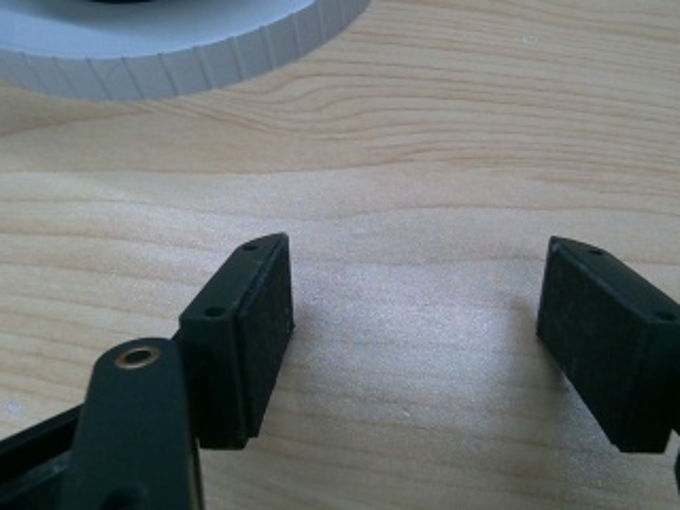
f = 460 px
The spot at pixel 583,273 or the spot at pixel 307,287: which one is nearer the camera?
spot at pixel 583,273
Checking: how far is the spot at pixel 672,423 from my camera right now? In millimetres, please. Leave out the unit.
64
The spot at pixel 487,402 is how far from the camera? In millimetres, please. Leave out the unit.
97
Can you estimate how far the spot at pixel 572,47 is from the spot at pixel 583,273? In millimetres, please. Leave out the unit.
110
